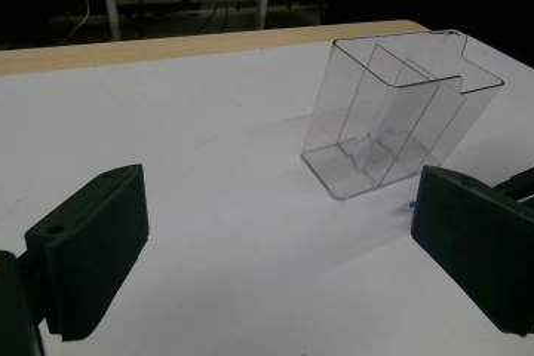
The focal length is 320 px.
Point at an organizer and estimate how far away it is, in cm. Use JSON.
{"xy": [404, 98], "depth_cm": 18.7}
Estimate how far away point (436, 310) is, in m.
0.198
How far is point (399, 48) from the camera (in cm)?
24.5
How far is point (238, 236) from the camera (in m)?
0.217
